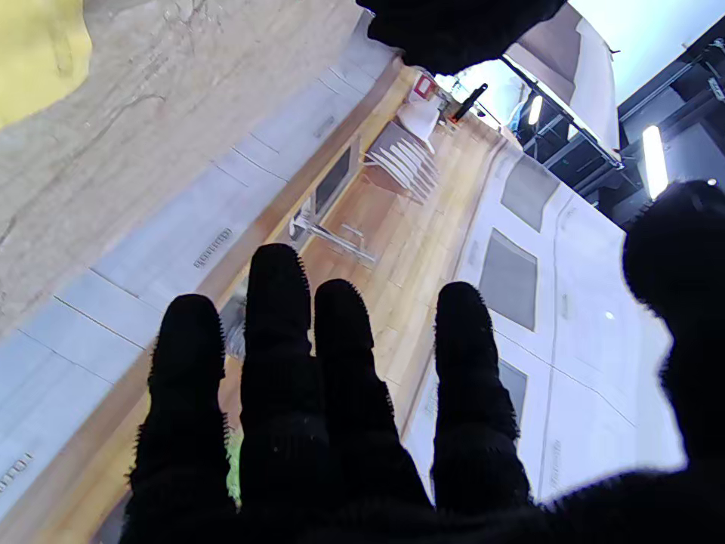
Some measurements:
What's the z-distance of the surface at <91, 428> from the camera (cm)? ~44.4 cm
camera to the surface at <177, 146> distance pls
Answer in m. ~0.497 m
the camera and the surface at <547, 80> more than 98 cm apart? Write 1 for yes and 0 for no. 1
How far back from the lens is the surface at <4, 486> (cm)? ~39.5 cm
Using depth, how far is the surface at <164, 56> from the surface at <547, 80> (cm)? ~214.9 cm
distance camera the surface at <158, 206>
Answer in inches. ~22.3 in
